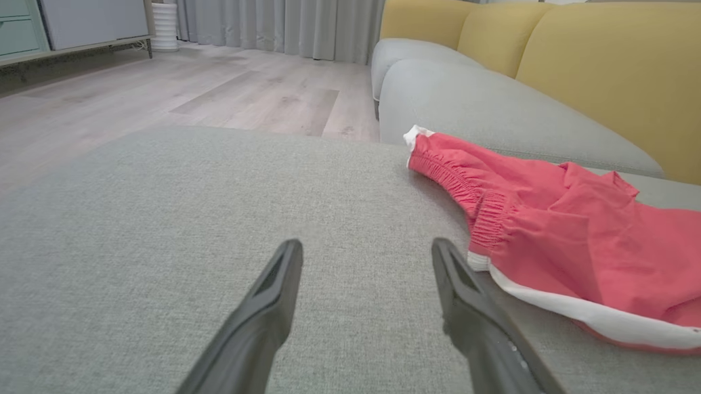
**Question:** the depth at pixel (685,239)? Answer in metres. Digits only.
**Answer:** 0.254

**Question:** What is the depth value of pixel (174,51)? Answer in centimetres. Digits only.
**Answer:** 292.7

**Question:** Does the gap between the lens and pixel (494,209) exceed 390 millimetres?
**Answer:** No.

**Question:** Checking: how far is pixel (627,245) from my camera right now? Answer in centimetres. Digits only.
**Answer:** 24.1

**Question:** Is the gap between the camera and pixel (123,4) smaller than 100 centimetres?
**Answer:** No.

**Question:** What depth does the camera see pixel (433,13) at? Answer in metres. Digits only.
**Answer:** 2.510

